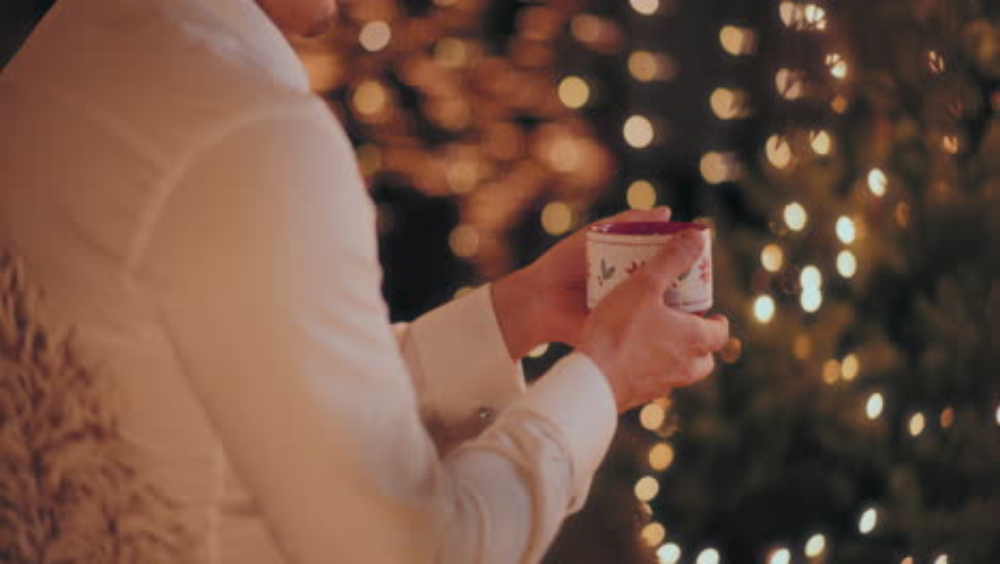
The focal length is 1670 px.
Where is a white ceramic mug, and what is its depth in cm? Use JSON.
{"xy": [639, 248], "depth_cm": 115.1}
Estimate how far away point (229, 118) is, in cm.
93.3
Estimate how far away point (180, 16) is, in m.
0.985
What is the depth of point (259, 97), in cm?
94.2
